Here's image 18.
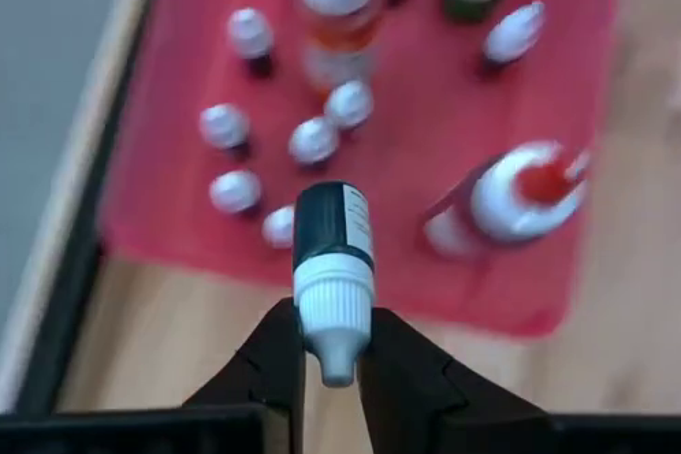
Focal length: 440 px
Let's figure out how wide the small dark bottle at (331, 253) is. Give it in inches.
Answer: 0.7 inches.
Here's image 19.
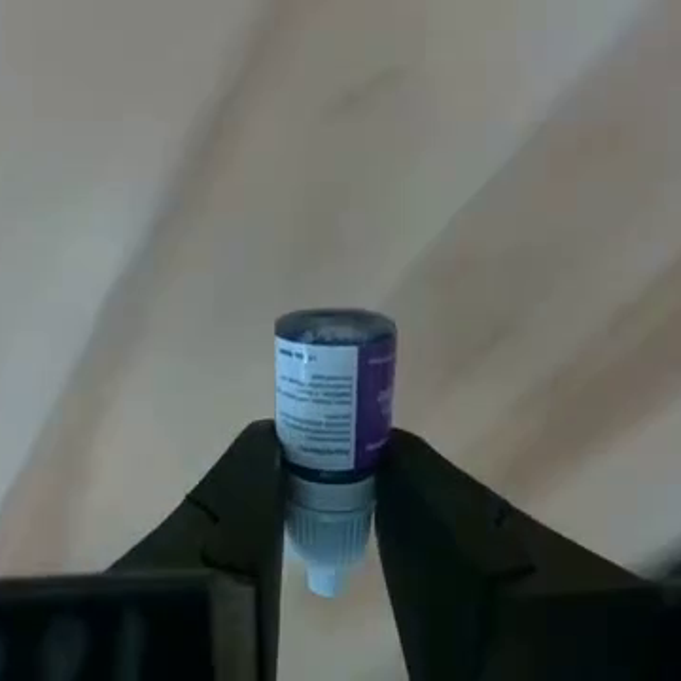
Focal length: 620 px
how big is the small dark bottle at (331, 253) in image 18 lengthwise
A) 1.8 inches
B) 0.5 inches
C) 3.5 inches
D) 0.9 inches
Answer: A
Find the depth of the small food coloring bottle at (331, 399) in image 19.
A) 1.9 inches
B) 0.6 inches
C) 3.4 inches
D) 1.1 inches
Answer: C
